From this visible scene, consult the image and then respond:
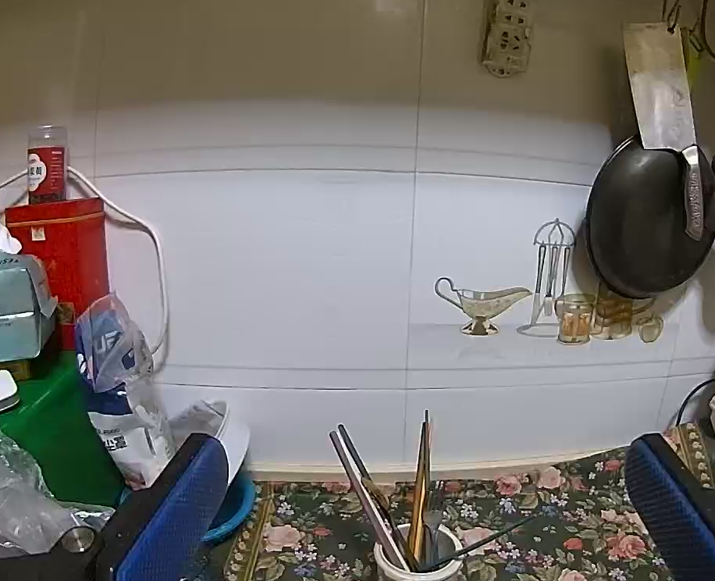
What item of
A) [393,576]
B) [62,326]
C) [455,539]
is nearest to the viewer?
[393,576]

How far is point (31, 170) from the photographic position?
1.648ft

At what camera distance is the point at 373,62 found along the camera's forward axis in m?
0.550

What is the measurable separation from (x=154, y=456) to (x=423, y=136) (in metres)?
0.494

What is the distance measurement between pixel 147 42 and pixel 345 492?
690 millimetres

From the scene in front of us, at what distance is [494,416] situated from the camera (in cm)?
66.5

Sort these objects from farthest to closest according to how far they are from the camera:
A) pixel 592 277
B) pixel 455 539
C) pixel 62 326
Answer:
pixel 592 277 → pixel 62 326 → pixel 455 539

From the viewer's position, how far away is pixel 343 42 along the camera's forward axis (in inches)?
21.38

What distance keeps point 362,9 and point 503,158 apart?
0.265m

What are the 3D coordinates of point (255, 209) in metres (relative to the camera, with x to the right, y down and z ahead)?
(-0.130, -0.101, 0.593)

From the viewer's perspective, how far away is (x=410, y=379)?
2.130ft

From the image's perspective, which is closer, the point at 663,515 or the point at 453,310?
the point at 663,515

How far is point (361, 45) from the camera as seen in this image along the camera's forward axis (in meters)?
0.544

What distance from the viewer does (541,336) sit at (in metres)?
0.637

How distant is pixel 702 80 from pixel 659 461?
0.720 meters

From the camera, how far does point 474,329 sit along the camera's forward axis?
63.3cm

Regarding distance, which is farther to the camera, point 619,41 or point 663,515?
point 619,41

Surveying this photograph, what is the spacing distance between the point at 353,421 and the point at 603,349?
38.6 centimetres

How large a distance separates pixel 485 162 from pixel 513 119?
2.71 inches

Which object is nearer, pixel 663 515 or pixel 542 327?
pixel 663 515

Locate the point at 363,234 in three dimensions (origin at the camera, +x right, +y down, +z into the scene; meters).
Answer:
(0.007, -0.070, 0.602)

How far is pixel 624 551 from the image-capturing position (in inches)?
19.54

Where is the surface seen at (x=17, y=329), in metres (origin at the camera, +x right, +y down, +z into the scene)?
(-0.360, 0.038, 0.410)
